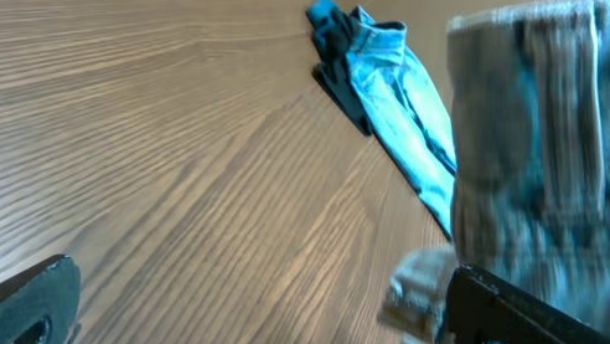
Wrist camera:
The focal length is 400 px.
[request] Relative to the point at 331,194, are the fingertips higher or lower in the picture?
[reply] lower
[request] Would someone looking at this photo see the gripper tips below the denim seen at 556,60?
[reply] yes
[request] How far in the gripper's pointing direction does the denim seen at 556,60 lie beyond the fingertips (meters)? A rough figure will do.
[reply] approximately 0.03 meters
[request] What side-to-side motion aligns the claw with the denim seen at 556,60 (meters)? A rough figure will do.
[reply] 0.08 meters to the right
